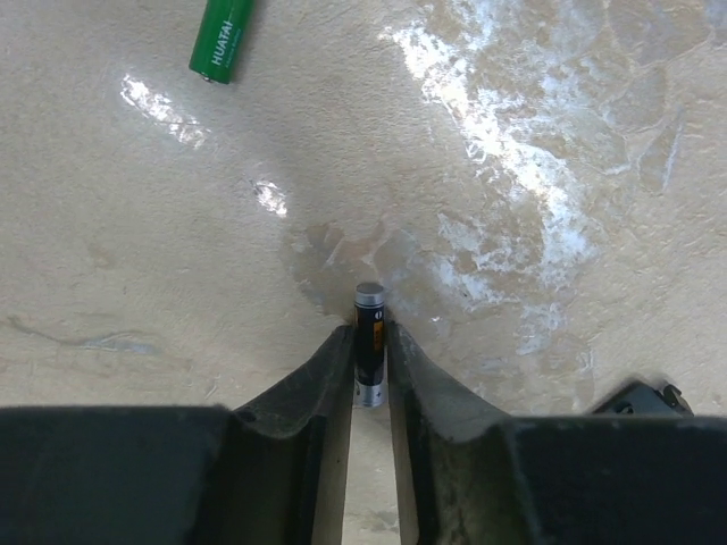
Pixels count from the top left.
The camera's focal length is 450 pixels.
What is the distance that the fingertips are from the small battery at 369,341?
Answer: roughly 0.005 m
